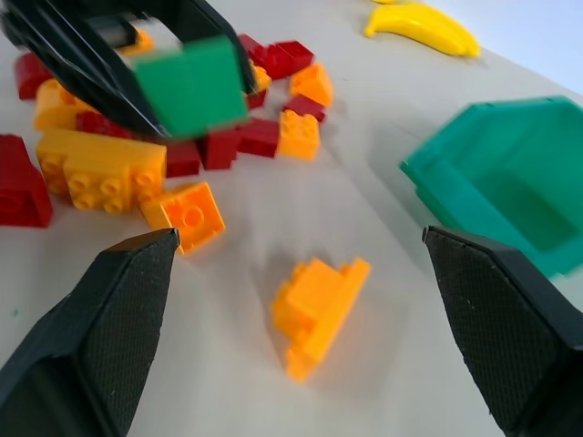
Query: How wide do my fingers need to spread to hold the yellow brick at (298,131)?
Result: Approximately 3.1 cm
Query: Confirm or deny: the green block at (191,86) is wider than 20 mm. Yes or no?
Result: Yes
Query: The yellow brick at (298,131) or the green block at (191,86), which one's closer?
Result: The green block
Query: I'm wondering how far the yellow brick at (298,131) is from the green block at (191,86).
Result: Approximately 14.3 cm
